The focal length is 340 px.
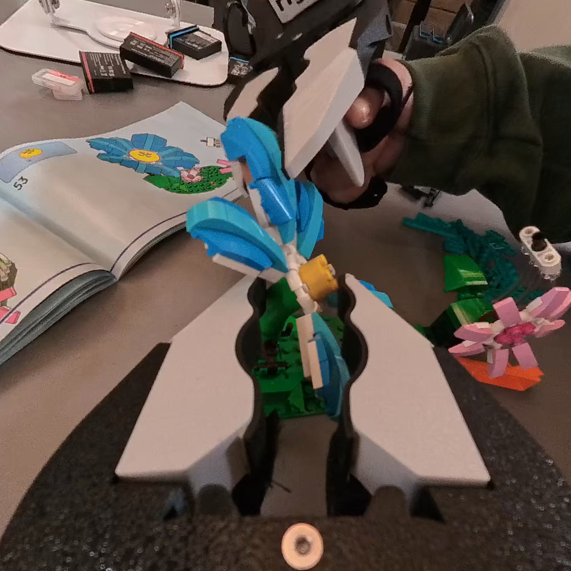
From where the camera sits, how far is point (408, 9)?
3339 millimetres

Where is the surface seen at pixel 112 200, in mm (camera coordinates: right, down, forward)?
(-116, -55, 240)

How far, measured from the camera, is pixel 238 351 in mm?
92

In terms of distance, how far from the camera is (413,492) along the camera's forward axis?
60 mm

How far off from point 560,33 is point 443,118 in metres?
4.774

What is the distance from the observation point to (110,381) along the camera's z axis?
175 millimetres

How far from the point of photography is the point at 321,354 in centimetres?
11.4

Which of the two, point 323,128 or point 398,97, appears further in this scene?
point 398,97

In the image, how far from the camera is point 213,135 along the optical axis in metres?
0.334

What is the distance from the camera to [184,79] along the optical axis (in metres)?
0.384

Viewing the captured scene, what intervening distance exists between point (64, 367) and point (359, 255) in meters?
0.205

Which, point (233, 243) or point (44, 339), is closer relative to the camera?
point (233, 243)

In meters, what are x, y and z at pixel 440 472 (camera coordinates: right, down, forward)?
(0.029, 0.035, 0.060)

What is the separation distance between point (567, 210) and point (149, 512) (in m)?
0.323

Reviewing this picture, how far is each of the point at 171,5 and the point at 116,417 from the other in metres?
0.529

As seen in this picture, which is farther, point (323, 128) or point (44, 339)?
point (44, 339)

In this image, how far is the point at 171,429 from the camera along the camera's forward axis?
0.228 ft
